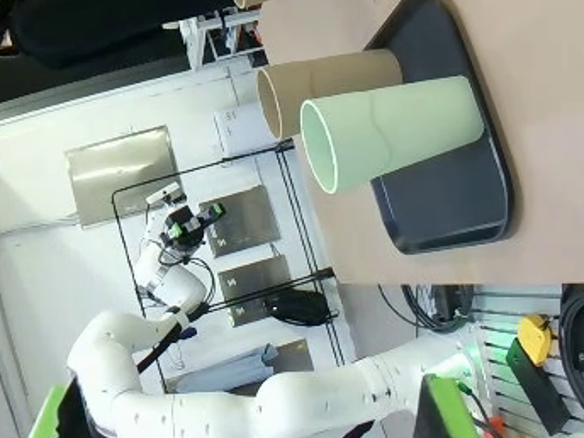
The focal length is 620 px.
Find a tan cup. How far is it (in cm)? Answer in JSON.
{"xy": [287, 85], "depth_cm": 65.4}
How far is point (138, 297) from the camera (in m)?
4.226
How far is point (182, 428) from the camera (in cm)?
98.4
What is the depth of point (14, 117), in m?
4.349
